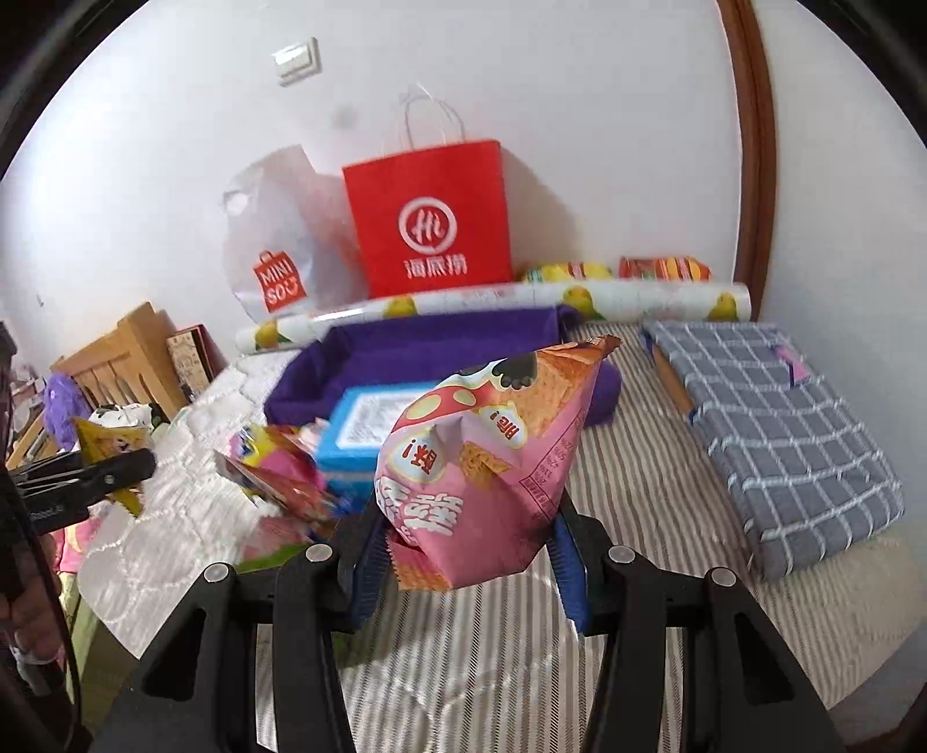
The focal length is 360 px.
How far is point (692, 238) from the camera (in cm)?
53.1
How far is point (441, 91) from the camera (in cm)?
42.3
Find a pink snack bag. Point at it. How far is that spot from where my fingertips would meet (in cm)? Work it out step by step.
Where the fingertips would meet: pixel (474, 492), depth ≈ 12.9 cm
Pink snack bag: pixel (487, 457), depth ≈ 8.9 cm
Forward = object depth − fingertip depth = 8.9 − 12.9 = -4.0 cm
Right of the fingertips ≈ 0.3 cm
Down from the fingertips ≈ -2.0 cm
Straight-line distance = √(forward² + right² + down²) = √((-4.0)² + 0.3² + (-2.0)²) = 4.5 cm
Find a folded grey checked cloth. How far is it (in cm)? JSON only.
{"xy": [776, 429], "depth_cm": 23.9}
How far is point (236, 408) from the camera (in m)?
0.43
